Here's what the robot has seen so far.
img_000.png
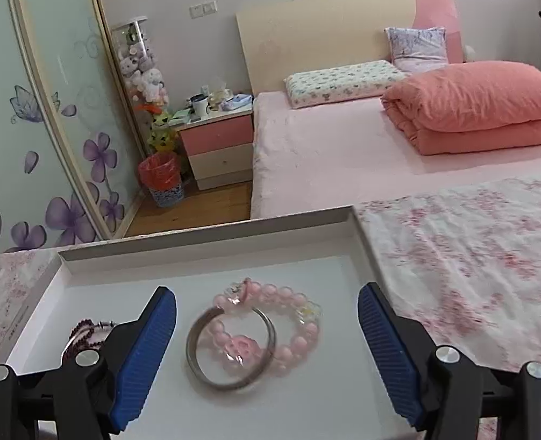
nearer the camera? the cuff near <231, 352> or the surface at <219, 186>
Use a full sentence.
Of the cuff near <231, 352> and the surface at <219, 186>, the one in front from the camera's view is the cuff near <231, 352>.
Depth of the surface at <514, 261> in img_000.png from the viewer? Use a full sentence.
The image puts the surface at <514, 261> in img_000.png at a depth of 9.1 inches.
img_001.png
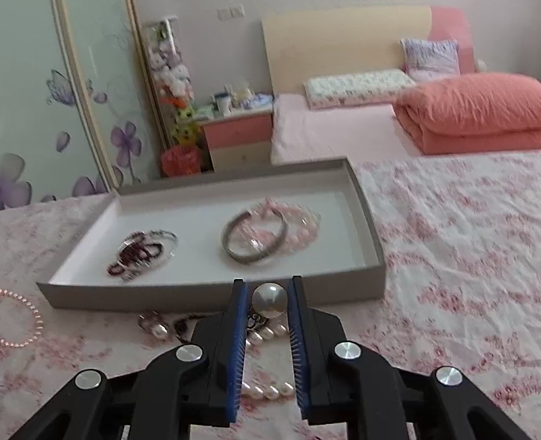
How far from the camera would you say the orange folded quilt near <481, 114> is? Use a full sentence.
The orange folded quilt near <481, 114> appears at a camera distance of 38.2 inches.
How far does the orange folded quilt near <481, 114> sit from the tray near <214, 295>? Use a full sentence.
Taking depth into account, the tray near <214, 295> and the orange folded quilt near <481, 114> are 45.6 inches apart.
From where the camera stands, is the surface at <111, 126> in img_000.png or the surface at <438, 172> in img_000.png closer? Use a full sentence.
Between the surface at <111, 126> in img_000.png and the surface at <438, 172> in img_000.png, the one more in the foreground is the surface at <438, 172> in img_000.png.
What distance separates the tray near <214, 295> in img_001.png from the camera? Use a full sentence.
Relative to the camera, the tray near <214, 295> in img_001.png sits at a depth of 9.7 inches.
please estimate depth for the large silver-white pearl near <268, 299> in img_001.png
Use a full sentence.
The camera sees the large silver-white pearl near <268, 299> in img_001.png at a depth of 4.9 inches.
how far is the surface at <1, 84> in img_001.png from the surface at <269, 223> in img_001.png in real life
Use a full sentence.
The real-world distance between the surface at <269, 223> in img_001.png and the surface at <1, 84> in img_001.png is approximately 51.0 inches.
